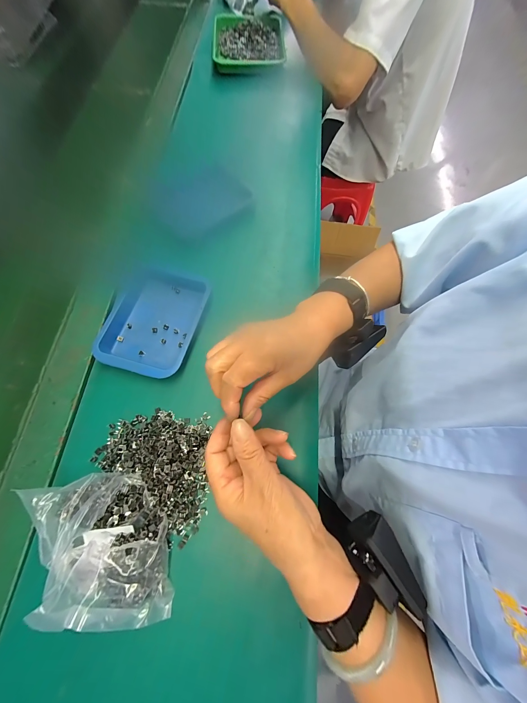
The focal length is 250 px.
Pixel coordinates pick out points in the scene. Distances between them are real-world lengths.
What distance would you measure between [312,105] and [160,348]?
621 mm

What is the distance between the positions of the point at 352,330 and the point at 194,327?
20.8cm

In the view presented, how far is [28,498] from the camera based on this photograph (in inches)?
9.28

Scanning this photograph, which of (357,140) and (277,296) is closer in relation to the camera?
(277,296)

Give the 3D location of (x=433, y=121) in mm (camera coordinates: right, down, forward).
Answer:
(496, -669, 723)

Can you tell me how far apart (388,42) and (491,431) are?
0.852m

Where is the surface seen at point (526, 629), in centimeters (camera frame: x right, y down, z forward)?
(15.3, 16.1, 14.4)

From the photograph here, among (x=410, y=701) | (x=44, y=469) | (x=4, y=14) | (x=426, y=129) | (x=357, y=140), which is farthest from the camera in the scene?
(x=357, y=140)

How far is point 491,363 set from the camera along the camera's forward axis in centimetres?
18.2

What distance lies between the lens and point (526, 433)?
0.478ft

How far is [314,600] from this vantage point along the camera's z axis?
182mm

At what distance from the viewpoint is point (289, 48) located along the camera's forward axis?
1.984ft

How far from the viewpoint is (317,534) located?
19.7 centimetres

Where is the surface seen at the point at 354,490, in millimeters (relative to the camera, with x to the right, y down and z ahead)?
(105, 161, 286)

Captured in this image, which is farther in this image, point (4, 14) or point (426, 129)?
point (426, 129)

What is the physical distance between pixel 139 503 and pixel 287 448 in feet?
0.558

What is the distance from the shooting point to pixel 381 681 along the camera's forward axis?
0.181 m

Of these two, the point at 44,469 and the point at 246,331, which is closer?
the point at 246,331

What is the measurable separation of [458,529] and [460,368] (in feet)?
0.385

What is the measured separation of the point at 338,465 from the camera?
379 millimetres

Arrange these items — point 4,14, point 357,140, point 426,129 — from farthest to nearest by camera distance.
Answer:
point 357,140
point 426,129
point 4,14

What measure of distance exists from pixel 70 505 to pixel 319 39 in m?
0.962

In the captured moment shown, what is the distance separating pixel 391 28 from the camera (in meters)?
0.529
